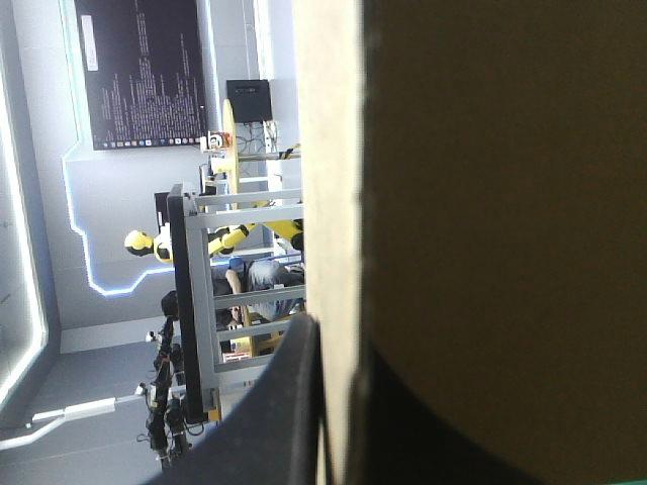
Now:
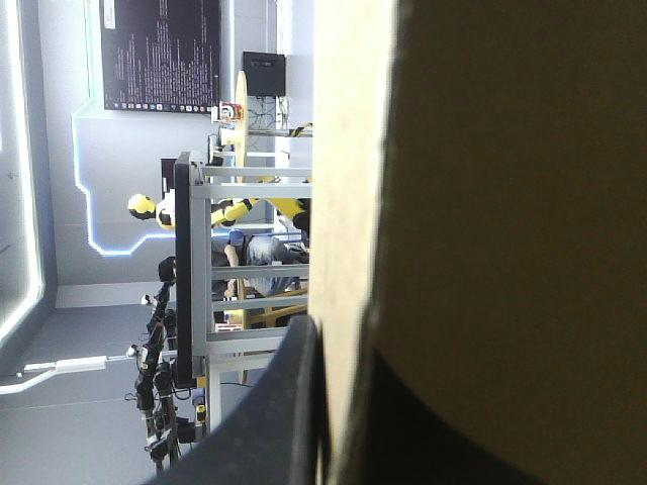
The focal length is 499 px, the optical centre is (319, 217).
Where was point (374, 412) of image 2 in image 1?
on the gripper
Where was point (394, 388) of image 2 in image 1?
on the gripper
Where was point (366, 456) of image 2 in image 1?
on the gripper
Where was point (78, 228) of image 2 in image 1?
[77, 271]
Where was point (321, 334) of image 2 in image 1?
moved
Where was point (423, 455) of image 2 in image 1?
on the gripper
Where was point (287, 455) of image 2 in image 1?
on the gripper
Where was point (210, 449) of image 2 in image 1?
on the gripper
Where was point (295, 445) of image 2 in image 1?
on the gripper
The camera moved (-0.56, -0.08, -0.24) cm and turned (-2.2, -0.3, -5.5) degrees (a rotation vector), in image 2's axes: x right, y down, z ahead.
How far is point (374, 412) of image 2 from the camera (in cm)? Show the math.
Same point in image 1: it moves with the camera, so can't triangulate
Estimated depth ≈ 7.5 cm
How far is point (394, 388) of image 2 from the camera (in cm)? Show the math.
Same point in image 1: it moves with the camera, so can't triangulate
Estimated depth ≈ 8.1 cm
